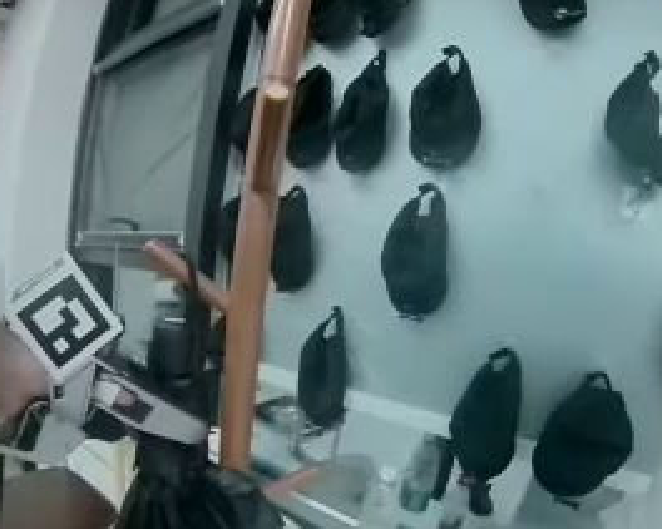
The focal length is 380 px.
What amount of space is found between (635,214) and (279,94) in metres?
0.687

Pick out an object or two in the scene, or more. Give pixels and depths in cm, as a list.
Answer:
- stand (267,204): 33.1 cm
- held umbrella (181,512): 28.0 cm

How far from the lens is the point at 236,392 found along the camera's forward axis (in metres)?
0.328

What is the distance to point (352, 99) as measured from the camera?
886 mm

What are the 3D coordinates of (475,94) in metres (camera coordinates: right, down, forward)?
(0.285, -0.355, 0.755)

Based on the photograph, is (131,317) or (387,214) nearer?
(387,214)

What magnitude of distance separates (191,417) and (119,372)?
7.3 cm

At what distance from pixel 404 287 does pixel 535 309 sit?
26.2 cm

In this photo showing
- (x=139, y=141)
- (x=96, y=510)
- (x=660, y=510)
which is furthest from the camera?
(x=139, y=141)

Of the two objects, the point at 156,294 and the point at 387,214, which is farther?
the point at 156,294

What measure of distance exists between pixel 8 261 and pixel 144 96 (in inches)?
34.02

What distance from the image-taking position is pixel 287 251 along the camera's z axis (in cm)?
94.7

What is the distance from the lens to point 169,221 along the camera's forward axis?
3.993ft

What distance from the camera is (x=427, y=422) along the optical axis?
2.530ft

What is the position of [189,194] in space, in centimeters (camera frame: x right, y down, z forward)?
(-40.3, -21.3, 108.9)

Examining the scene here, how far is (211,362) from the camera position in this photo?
1059 millimetres

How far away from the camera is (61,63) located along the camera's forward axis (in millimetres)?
1458

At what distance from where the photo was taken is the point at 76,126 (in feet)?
5.074
